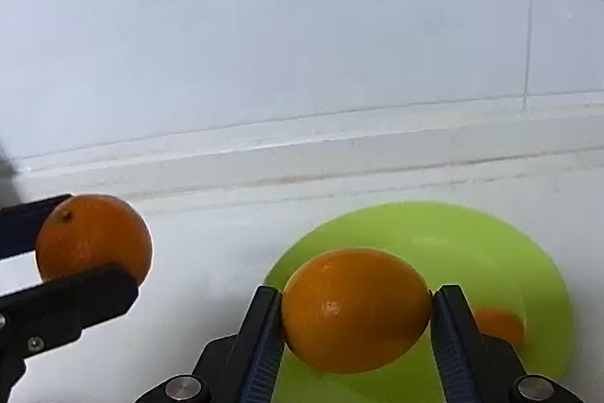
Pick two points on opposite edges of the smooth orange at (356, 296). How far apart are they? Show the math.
Actual size ~ 3.1 cm
Edge pixels: (356, 247), (356, 374)
Apparent size = 374 - 247 = 127 px
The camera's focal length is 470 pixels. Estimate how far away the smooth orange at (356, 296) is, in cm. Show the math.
Distance = focal length * actual size / apparent size = 470 * 3.1 / 127 = 11.5 cm
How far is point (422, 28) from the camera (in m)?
0.405
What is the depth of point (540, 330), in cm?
28.7
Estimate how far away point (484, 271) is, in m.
0.345
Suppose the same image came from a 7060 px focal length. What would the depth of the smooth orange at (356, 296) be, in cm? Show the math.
Distance = focal length * actual size / apparent size = 7060 * 3.1 / 127 = 172.3 cm
